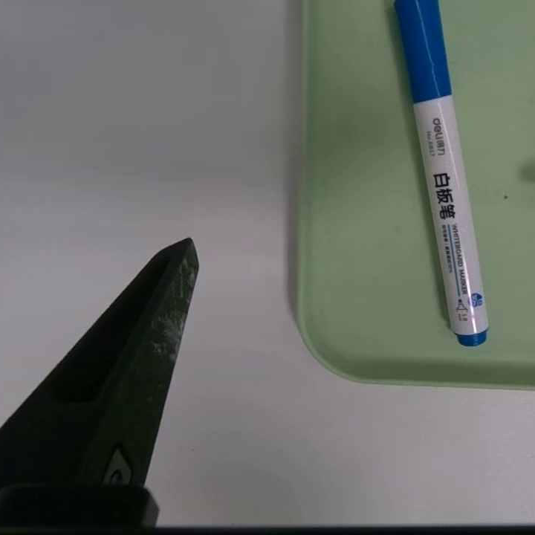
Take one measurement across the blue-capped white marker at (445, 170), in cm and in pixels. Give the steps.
Real size ≈ 1.4 cm
Opposite edges: (426, 174), (462, 168)
Apparent size = sqrt((462 - 426)^2 + (174 - 168)^2) = 36 px
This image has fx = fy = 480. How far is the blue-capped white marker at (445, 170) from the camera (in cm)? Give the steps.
Depth = focal length * real size / apparent size = 480 * 1.4 / 36 = 18.7 cm
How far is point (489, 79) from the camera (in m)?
0.193
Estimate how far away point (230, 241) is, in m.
0.219
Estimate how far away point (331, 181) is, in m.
0.207
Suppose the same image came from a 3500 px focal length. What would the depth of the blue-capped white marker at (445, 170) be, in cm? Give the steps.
Depth = focal length * real size / apparent size = 3500 * 1.4 / 36 = 136.1 cm
